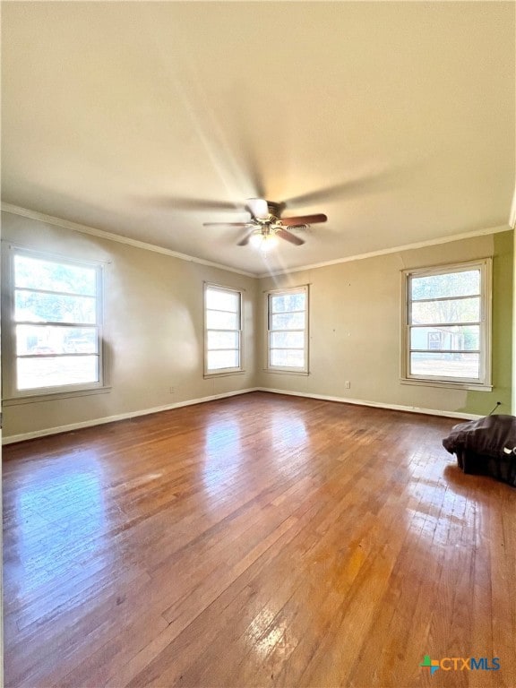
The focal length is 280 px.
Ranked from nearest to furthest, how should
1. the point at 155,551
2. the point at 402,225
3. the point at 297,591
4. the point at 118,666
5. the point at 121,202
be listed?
the point at 118,666, the point at 297,591, the point at 155,551, the point at 121,202, the point at 402,225

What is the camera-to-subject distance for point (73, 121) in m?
2.00

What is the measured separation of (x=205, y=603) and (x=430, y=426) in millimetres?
3617

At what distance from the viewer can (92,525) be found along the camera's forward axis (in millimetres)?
1879

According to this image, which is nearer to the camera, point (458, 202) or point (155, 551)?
point (155, 551)

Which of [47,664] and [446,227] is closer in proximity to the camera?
[47,664]

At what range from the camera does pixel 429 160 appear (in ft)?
7.97

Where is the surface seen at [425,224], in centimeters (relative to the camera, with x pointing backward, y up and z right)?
(-380, 161, 226)

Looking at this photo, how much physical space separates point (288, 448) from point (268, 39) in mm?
3212

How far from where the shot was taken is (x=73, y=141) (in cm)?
220

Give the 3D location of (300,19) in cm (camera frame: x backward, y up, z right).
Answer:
(-138, 158, 21)

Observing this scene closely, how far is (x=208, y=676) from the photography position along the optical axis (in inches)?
41.2

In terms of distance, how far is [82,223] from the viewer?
3756mm

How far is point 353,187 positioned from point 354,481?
9.11 ft

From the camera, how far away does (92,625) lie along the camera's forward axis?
1.23m

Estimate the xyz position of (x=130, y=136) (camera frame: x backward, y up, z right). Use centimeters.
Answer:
(-215, 158, -97)

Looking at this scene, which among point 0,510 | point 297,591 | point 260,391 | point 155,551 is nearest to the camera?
point 0,510

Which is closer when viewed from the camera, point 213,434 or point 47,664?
point 47,664

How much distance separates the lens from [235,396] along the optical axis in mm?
5988

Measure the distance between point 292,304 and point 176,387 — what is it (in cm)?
293

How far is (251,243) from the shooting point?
420 centimetres

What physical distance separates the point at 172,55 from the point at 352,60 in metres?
1.00

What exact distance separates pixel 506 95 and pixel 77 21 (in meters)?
2.48
